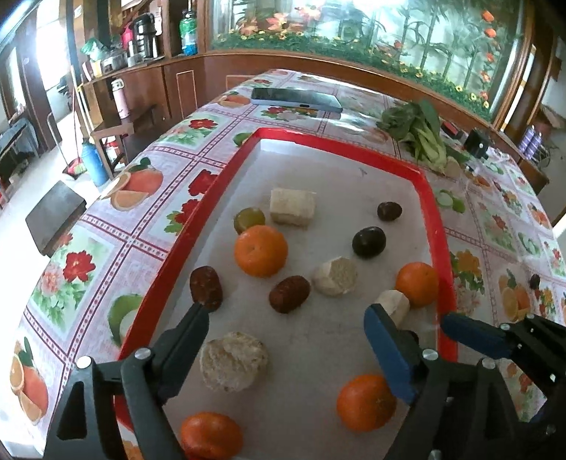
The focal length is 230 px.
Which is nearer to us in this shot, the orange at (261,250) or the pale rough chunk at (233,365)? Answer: The pale rough chunk
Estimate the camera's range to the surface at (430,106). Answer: Approximately 33.0 cm
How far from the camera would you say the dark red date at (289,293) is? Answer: Approximately 13.9 cm
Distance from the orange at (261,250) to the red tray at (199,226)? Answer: Approximately 5.8 cm
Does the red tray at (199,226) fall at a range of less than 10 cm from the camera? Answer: No
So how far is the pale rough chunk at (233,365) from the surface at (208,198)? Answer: Approximately 12.6 cm
